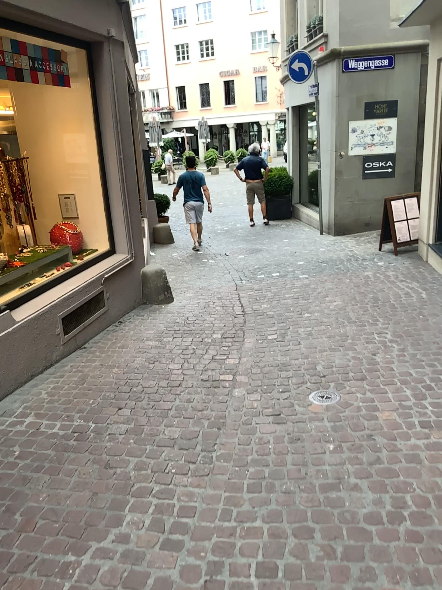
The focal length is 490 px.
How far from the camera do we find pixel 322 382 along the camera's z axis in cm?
354

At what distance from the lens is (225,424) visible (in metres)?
3.06

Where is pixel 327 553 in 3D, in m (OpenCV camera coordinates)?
(0.43, 1.07, 1.99)

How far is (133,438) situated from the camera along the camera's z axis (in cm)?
291

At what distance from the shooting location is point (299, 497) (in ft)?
7.66

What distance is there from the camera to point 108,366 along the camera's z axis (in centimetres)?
396

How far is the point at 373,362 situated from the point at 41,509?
2.57m

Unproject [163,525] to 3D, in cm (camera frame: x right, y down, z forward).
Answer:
(-25, 107, 221)

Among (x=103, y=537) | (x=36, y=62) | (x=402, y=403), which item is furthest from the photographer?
(x=36, y=62)

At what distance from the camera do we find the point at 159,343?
4477mm

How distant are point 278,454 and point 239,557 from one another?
0.76 meters

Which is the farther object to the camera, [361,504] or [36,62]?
[36,62]

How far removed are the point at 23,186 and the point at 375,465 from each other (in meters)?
3.95

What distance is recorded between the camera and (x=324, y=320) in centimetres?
477

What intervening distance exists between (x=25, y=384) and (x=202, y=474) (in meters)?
1.72

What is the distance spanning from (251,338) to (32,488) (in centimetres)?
243

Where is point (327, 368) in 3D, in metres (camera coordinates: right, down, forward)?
(0.82, 0.62, 3.77)

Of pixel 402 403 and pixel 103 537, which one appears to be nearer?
pixel 103 537

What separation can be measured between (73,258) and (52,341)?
1194 millimetres

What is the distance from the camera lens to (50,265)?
460 centimetres

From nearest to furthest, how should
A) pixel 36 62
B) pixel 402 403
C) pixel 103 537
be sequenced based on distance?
pixel 103 537 → pixel 402 403 → pixel 36 62

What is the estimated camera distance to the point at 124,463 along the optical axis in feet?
8.76

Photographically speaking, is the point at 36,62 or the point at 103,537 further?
the point at 36,62
